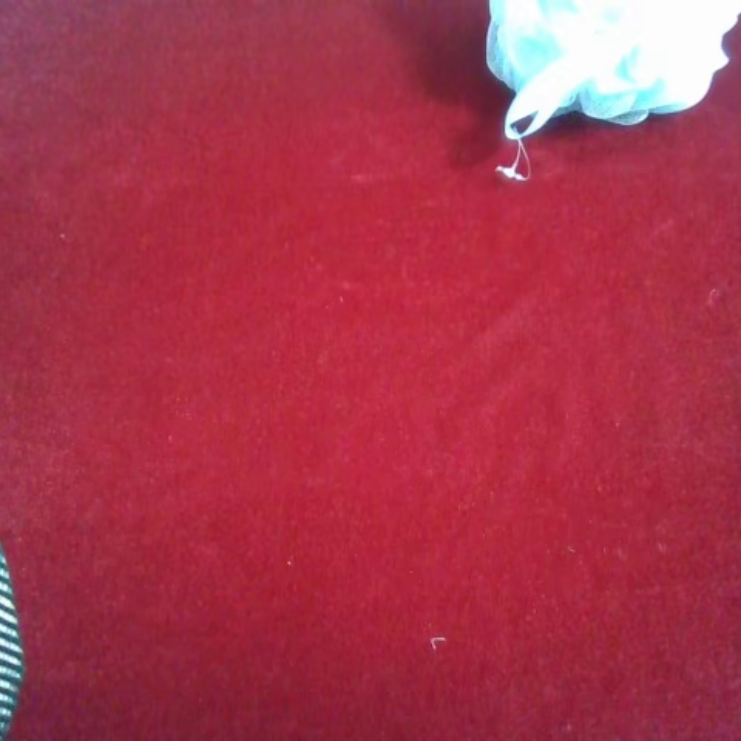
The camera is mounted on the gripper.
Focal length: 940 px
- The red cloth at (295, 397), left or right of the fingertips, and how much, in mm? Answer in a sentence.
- The off-center distance of the red cloth at (295, 397) from the gripper centerline is 36 mm left.
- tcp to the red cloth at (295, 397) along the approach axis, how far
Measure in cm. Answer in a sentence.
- The gripper's remaining advance to be level with the red cloth at (295, 397) is 27.8 cm.
